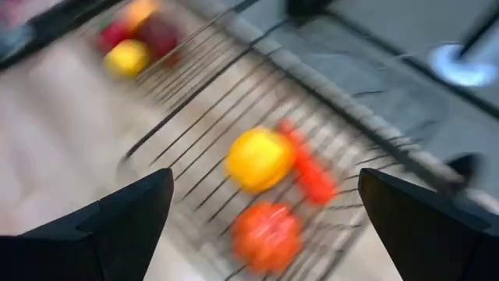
To be in line with the plump yellow toy pepper near 127,58, the fingertips should slide nine inches to the left.
The TCP, moving up or down in the tool frame to center on the tomato near 266,229, needs to go six inches down.
The forward distance from the fingertips along the gripper's pointing direction to the tomato near 266,229 is five inches.
